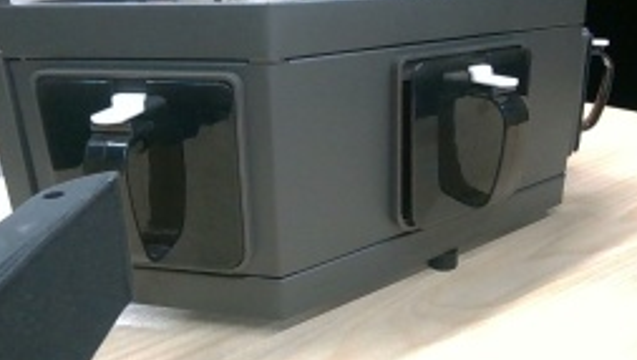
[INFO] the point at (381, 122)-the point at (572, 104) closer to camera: point at (381, 122)
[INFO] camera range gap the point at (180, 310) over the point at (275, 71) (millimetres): 63
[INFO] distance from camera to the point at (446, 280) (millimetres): 280
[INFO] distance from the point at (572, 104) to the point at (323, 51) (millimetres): 186
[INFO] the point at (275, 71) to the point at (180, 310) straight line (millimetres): 129
